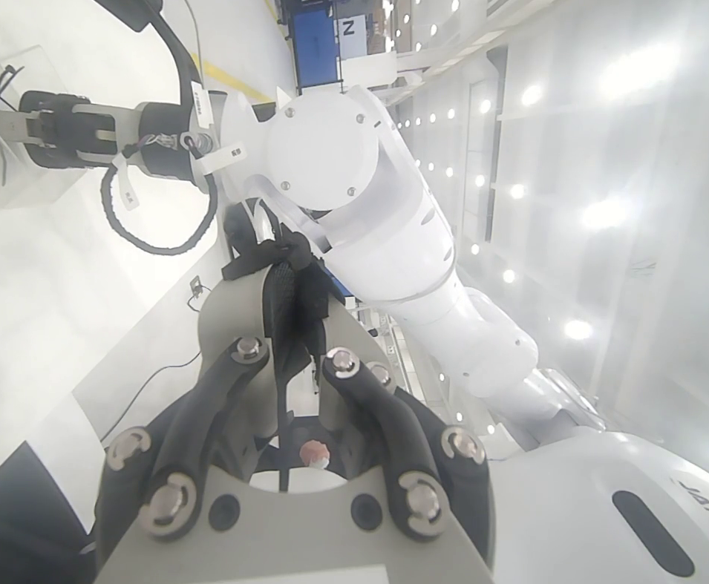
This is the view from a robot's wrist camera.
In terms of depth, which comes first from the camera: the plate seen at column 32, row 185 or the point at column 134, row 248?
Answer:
plate seen at column 32, row 185
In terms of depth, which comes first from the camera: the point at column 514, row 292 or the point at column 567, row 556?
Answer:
point at column 567, row 556
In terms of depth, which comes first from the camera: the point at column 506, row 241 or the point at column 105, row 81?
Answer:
point at column 105, row 81
